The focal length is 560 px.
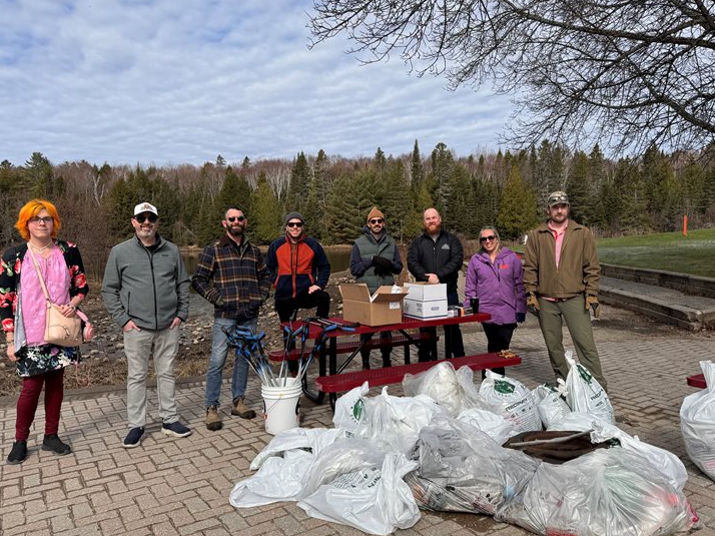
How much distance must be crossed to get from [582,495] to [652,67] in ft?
28.2

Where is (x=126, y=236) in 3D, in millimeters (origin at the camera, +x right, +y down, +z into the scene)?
(-20791, -2805, 50287)

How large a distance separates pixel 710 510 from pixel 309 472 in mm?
2384

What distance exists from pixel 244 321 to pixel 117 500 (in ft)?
6.20

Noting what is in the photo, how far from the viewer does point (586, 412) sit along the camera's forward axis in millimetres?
4211

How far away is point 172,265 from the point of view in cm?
474

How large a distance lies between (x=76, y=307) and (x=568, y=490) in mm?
3733

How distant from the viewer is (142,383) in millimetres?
4636

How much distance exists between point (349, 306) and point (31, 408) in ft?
9.03

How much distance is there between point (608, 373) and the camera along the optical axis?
6.75 m

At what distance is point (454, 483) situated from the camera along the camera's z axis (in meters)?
3.26

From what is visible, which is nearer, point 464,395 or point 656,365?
point 464,395

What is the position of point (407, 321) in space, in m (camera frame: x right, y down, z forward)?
(0.49, 0.52, 5.50)

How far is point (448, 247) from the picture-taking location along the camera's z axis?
20.7 ft

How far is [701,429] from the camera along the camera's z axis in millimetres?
3555

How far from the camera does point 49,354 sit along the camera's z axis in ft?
13.9

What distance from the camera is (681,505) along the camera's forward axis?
9.64 ft

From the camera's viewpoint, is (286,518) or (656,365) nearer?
(286,518)

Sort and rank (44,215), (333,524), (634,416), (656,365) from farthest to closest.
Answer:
(656,365), (634,416), (44,215), (333,524)

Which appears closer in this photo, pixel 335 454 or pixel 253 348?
pixel 335 454

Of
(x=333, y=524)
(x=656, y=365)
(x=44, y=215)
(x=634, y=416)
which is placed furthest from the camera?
(x=656, y=365)

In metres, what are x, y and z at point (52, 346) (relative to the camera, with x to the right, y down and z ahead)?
(-2.31, 0.59, 4.26)

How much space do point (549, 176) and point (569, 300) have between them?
10.9 m
